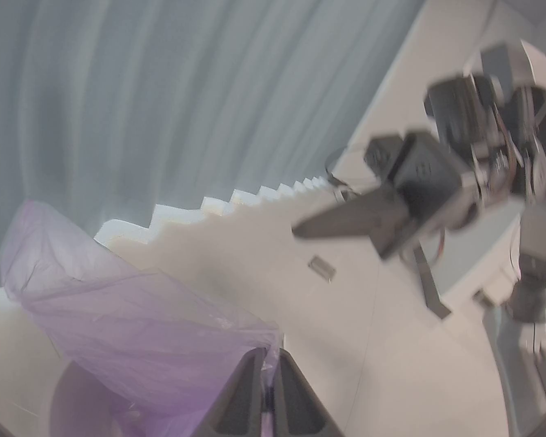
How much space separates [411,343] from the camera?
649 millimetres

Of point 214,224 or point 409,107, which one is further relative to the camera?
point 409,107

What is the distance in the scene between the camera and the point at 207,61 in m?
0.442

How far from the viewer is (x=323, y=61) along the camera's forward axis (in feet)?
2.476

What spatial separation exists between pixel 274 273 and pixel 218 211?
1.179ft

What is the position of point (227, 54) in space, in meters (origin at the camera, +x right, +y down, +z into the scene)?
(-0.108, -0.416, 0.454)

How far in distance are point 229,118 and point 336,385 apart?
78.1 cm

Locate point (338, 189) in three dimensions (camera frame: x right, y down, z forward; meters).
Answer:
(0.570, -0.260, 1.824)

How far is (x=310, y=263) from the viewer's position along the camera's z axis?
2.700 feet

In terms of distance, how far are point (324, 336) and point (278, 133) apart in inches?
30.53

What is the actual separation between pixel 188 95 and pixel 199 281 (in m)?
0.480

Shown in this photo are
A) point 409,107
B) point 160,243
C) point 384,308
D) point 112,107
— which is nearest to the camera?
point 112,107

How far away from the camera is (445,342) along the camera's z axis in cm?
73.6

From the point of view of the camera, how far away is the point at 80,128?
272mm

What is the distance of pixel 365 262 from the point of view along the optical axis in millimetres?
1025

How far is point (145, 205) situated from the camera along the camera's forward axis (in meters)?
0.500

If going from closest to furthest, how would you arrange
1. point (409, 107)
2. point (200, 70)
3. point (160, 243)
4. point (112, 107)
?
1. point (112, 107)
2. point (200, 70)
3. point (160, 243)
4. point (409, 107)

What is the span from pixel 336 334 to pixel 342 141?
4.628ft

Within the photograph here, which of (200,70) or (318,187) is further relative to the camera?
(318,187)

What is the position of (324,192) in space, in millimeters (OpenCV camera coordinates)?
(414, -207, 1684)

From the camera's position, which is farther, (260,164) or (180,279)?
(260,164)

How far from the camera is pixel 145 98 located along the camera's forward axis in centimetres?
36.4

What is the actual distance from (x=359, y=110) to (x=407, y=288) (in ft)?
4.121
